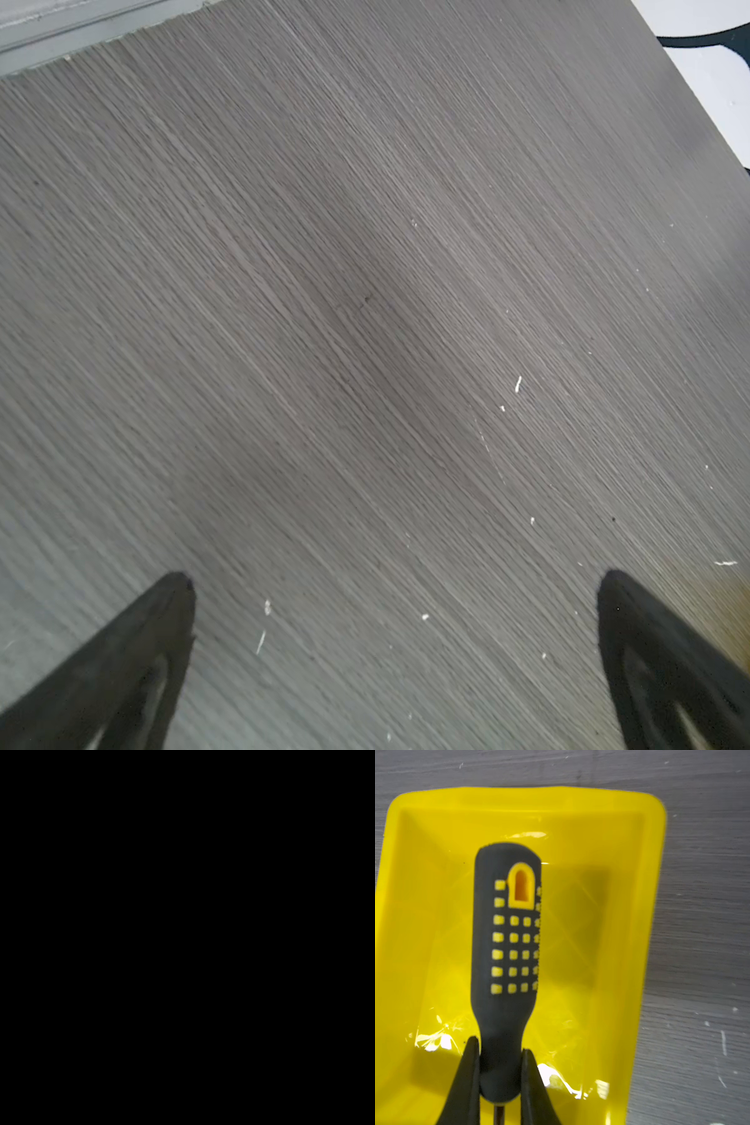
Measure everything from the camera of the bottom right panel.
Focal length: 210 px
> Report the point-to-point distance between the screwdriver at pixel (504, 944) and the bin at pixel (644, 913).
approximately 0.086 metres
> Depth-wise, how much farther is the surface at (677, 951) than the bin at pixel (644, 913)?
approximately 0.065 metres
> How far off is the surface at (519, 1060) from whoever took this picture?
approximately 0.077 metres
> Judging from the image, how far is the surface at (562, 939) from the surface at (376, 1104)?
approximately 0.190 metres
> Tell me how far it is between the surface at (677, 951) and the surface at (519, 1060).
approximately 0.157 metres
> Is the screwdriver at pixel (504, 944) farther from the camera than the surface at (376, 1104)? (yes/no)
no
